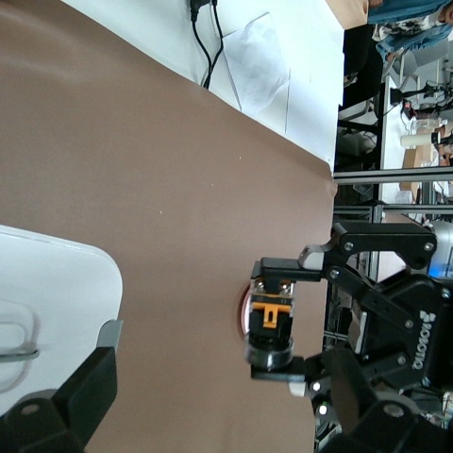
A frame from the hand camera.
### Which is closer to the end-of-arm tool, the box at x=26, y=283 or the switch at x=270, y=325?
The switch.

